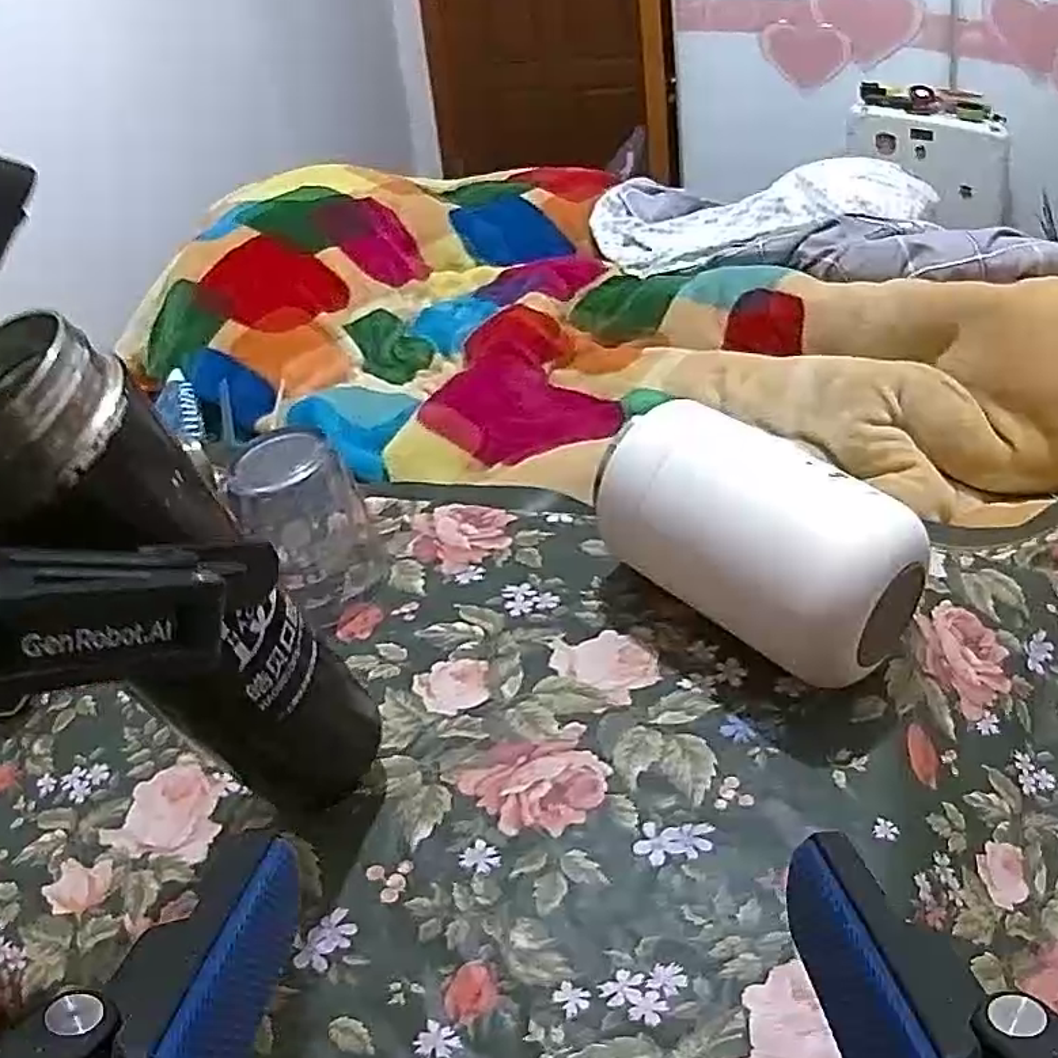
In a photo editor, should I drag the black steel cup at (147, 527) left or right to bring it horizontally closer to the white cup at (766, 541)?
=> right
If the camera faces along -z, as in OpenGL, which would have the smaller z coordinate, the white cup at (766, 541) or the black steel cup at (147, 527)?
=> the white cup
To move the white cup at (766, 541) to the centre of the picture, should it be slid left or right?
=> left
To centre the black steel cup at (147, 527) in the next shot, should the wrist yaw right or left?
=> left
